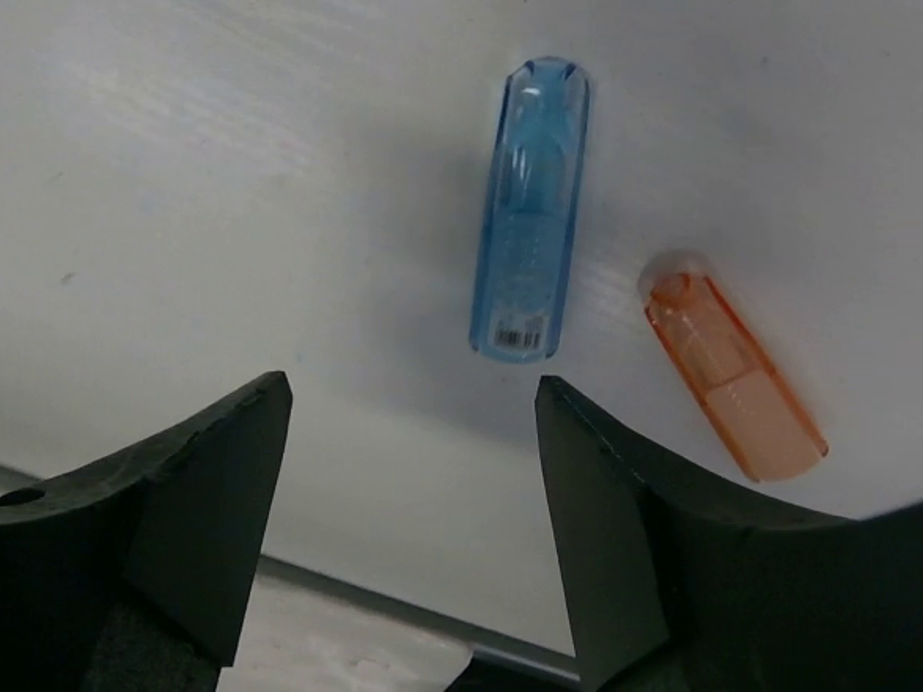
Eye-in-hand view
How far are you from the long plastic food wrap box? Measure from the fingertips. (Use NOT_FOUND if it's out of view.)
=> NOT_FOUND
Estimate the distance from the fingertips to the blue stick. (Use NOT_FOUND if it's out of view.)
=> 5.2 centimetres
